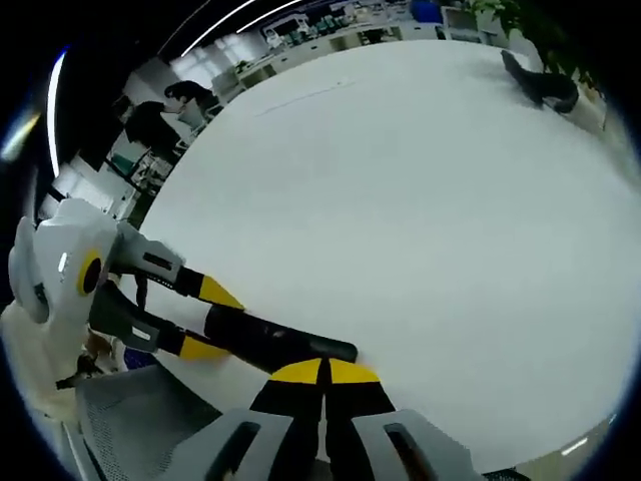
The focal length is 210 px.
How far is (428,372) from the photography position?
0.110 meters

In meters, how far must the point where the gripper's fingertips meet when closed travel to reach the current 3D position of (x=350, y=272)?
0.057

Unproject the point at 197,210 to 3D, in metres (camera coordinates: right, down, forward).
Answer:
(-0.224, -0.082, 0.327)

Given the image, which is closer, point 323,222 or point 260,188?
point 323,222

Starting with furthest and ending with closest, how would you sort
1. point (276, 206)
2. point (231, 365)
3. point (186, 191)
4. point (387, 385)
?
point (186, 191) > point (276, 206) > point (231, 365) > point (387, 385)

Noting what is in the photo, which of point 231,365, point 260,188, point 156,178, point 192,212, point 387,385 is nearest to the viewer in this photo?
point 387,385

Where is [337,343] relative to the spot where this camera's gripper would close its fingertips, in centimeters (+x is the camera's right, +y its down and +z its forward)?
(-0.2, 0.3, 0.6)

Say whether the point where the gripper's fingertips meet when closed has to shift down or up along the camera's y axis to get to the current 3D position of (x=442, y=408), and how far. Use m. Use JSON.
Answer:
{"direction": "down", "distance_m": 0.043}

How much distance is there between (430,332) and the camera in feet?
0.395

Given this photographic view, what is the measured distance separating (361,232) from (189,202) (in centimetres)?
37.1

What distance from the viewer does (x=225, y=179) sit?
1.068 ft

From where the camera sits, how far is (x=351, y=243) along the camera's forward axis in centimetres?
17.4

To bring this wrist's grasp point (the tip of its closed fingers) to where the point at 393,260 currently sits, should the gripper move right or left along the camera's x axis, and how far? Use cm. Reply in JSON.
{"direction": "right", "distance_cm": 4.2}

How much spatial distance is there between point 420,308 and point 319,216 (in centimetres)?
12.1

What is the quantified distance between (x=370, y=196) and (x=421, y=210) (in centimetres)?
4.9

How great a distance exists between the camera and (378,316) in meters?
0.140

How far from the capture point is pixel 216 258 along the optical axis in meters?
0.242

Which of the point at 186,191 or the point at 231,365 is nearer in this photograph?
the point at 231,365

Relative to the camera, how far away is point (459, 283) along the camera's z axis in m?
0.125

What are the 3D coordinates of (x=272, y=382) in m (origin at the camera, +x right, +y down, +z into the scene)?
(-0.021, 0.052, 0.075)

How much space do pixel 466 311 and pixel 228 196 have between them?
0.324m

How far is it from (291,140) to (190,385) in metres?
0.364

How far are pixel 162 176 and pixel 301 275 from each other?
216.1cm

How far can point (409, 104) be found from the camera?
8.95 inches

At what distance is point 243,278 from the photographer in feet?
0.678

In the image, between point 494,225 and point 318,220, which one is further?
point 318,220

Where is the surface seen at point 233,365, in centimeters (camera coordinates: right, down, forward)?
(-8.3, 10.2, 16.9)
